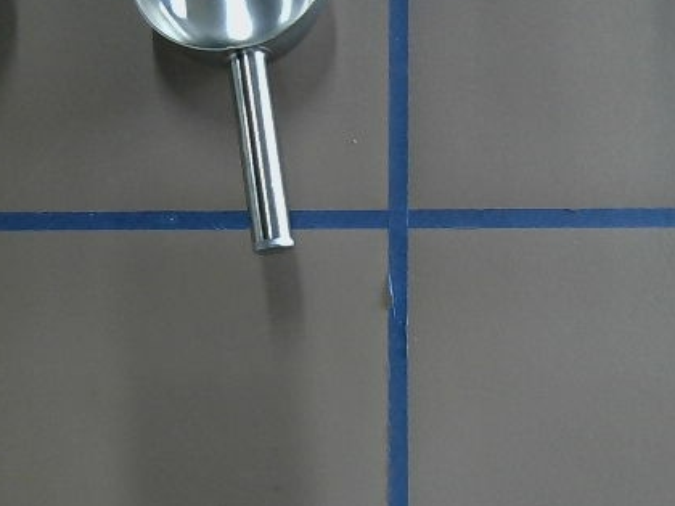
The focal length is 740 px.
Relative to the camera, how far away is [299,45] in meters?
0.392

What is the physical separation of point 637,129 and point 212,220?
0.739 ft

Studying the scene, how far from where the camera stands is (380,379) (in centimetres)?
38.4

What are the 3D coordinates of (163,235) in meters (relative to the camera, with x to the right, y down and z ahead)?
(-0.092, -0.009, 0.393)

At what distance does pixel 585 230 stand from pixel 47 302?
284mm

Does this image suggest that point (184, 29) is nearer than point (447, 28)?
Yes

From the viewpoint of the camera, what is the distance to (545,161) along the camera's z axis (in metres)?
0.383

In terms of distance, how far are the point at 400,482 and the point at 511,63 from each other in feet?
0.736

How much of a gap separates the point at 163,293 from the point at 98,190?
65mm

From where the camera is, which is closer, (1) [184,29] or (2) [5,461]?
(1) [184,29]

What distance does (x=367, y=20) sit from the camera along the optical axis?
39.0 centimetres

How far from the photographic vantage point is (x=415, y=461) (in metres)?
0.381

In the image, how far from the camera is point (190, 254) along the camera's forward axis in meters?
0.391

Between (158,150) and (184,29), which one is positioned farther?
(158,150)

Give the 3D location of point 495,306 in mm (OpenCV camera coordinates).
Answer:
(81, 27, 382)

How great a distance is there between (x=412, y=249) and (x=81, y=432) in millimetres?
198

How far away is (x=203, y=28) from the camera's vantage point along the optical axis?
0.365 metres

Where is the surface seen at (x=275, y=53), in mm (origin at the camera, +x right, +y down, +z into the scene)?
(-30, -97, 361)

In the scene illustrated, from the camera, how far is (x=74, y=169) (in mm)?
396

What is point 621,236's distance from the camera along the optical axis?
1.246 ft

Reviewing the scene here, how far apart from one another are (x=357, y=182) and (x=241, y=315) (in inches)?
3.63
